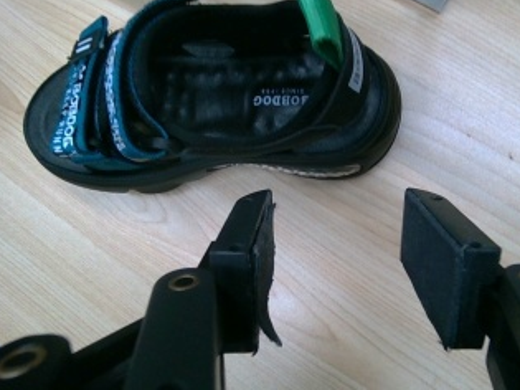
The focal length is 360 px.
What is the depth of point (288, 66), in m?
0.177
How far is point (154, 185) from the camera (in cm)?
19.2
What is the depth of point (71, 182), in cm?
18.9
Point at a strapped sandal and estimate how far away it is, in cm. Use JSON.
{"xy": [222, 86], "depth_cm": 18.4}
